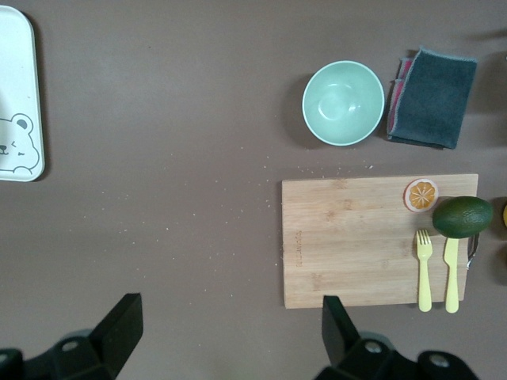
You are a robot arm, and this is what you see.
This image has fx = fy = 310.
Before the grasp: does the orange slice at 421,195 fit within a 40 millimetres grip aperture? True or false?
false
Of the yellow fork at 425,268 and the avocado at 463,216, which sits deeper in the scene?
yellow fork
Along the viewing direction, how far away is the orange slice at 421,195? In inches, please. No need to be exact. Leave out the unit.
20
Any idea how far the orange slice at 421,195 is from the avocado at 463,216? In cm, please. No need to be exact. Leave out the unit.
7
